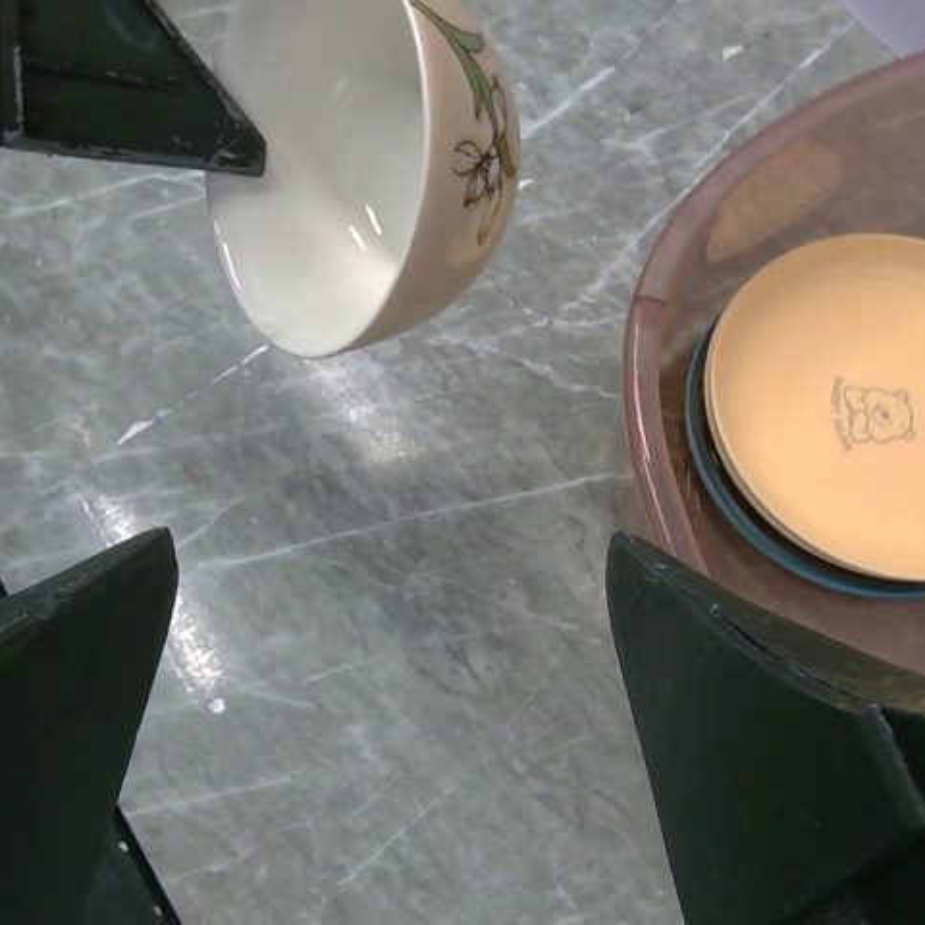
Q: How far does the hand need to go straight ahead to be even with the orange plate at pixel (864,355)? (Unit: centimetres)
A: The approach-axis offset between the TCP and the orange plate at pixel (864,355) is 24.3 cm.
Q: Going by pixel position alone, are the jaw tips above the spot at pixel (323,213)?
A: No.
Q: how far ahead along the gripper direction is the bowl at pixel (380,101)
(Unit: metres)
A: To be level with the bowl at pixel (380,101), the gripper must still advance 0.161 m.
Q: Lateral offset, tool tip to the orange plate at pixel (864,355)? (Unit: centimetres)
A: The lateral shift required before the jaws line up with the orange plate at pixel (864,355) is 26.2 cm to the right.
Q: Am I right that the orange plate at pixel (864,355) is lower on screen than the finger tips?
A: No.
